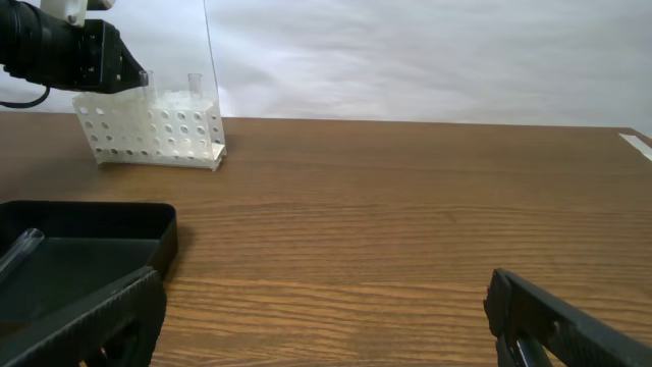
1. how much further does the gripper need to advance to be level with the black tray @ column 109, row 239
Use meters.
approx. 0.201 meters
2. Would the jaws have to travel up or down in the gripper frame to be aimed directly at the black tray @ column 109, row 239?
down
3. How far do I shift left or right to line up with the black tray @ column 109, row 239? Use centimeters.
22.8 centimeters left
